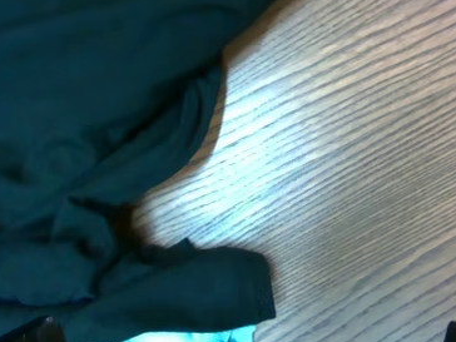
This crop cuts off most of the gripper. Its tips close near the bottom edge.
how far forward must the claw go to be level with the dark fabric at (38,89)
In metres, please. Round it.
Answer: 0.23
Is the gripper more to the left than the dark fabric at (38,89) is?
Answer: No.
